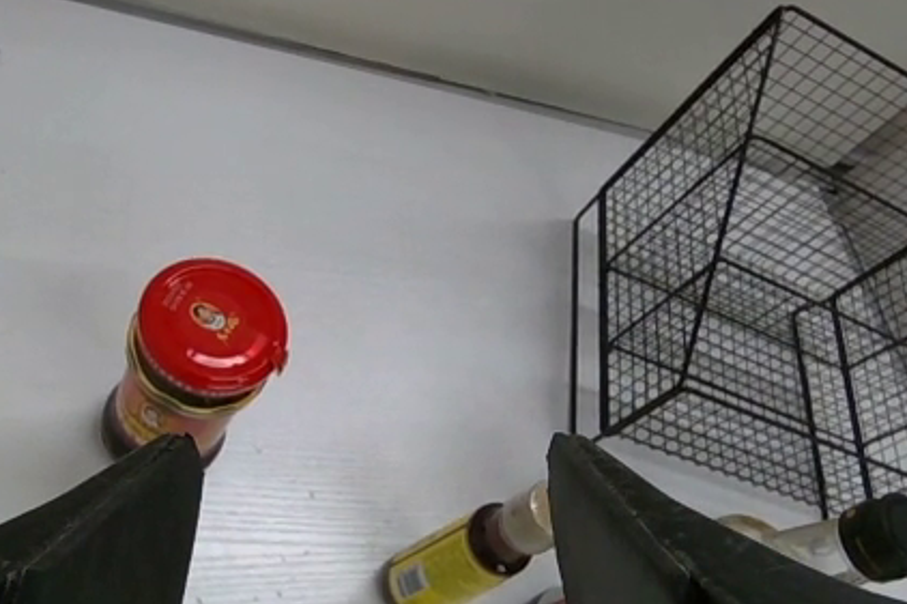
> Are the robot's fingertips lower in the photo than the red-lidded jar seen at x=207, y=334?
Yes
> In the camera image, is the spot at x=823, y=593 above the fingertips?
No
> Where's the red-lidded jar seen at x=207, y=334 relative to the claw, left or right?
Left
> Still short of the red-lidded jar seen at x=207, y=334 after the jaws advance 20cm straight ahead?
No
